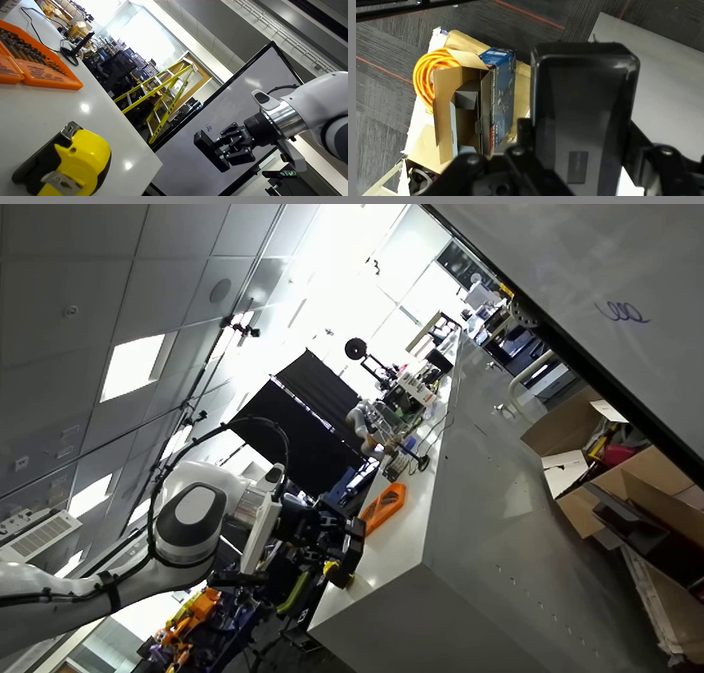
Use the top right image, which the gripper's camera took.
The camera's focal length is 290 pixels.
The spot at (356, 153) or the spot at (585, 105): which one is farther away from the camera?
the spot at (356, 153)

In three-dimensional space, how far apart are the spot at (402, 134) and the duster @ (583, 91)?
72 inches

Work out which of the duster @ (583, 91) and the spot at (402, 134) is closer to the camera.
the duster @ (583, 91)

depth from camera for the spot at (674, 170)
4 inches

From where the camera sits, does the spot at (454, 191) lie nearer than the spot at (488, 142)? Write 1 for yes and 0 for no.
1

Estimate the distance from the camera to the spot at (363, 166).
77 inches

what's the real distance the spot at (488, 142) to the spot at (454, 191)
38 inches

